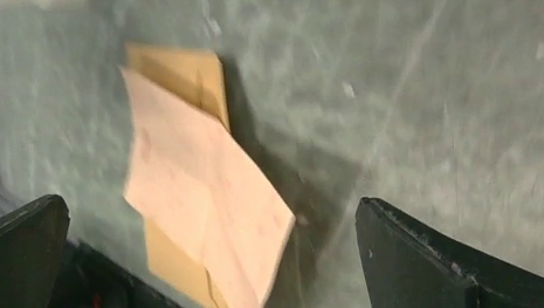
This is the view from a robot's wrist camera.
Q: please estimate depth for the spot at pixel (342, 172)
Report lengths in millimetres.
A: 306 mm.
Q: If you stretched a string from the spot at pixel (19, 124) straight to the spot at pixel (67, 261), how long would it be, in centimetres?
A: It comes to 19.7 cm.
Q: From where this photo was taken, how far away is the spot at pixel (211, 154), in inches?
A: Close to 14.9 in.
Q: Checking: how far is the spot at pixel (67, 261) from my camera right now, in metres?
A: Maybe 0.581 m.
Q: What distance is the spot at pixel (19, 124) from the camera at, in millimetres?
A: That's 639 mm.
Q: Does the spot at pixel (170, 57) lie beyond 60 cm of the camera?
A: no
